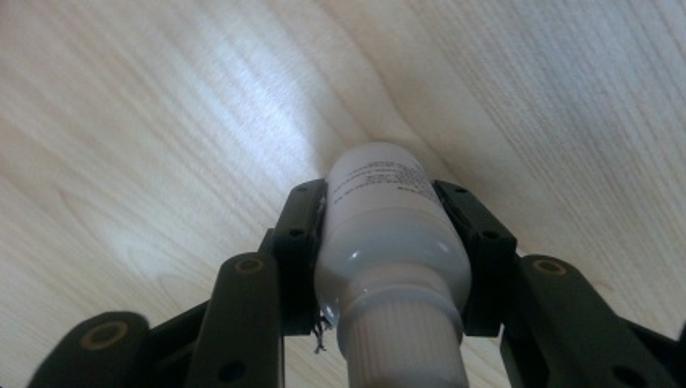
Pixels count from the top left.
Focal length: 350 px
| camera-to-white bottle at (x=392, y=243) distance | 67 mm. |
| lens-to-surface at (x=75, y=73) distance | 109 mm. |
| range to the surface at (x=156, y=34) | 102 mm. |
